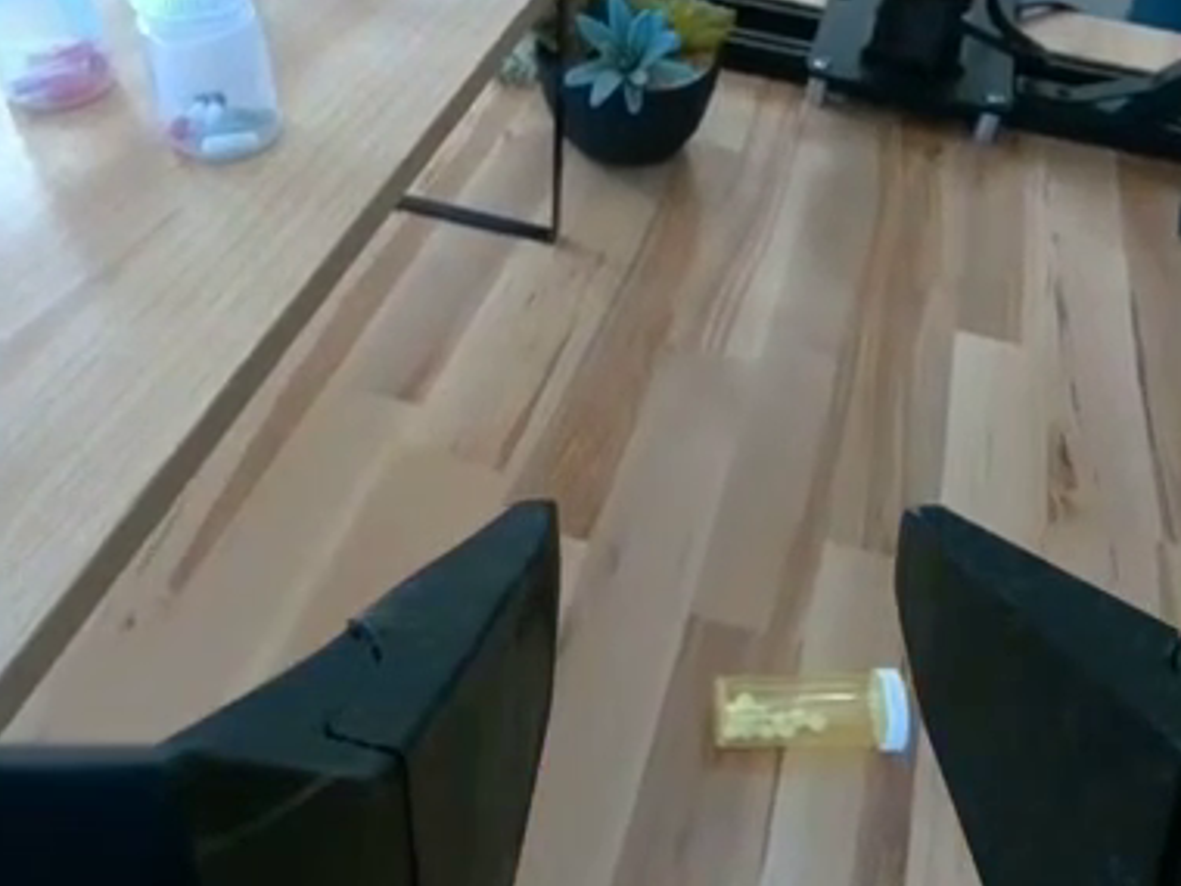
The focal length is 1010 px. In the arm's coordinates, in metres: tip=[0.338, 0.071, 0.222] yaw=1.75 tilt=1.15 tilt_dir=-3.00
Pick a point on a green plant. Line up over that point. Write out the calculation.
Green plant: pixel (632, 63)
Where the gripper would land: below the picture
Offset right in the picture ≈ -0.013 m
Offset up in the picture ≈ 0.409 m
Picture right, in the arm's axes = (cos(yaw), sin(yaw)) = (cos(1.75), sin(1.75)) = (-0.178, 0.984)
Picture up, in the arm's axes = (-sin(yaw), cos(yaw)) = (-0.984, -0.178)
Move = offset right × picture right + offset up × picture up = -0.013 × (-0.178, 0.984) + 0.409 × (-0.984, -0.178) = (-0.400, -0.086) m
New position = tip + move = (0.338, 0.071) + (-0.400, -0.086) = (-0.062, -0.015) m
Length of the move = √((-0.400)² + (-0.086)²) = 0.409 m
Lined up before moving (within 0.02 m)? 0.409 ≥ 0.02, so no
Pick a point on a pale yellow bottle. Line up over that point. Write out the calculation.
Pale yellow bottle: pixel (825, 710)
Where the gripper would land: below the picture
Offset right in the picture ≈ 0.065 m
Offset up in the picture ≈ 0.109 m
Picture right, in the arm's axes = (cos(yaw), sin(yaw)) = (cos(1.75), sin(1.75)) = (-0.178, 0.984)
Picture up, in the arm's axes = (-sin(yaw), cos(yaw)) = (-0.984, -0.178)
Move = offset right × picture right + offset up × picture up = 0.065 × (-0.178, 0.984) + 0.109 × (-0.984, -0.178) = (-0.119, 0.045) m
New position = tip + move = (0.338, 0.071) + (-0.119, 0.045) = (0.219, 0.116) m
Length of the move = √((-0.119)² + 0.045²) = 0.127 m
Lined up before moving (within 0.02 m)? 0.127 ≥ 0.02, so no
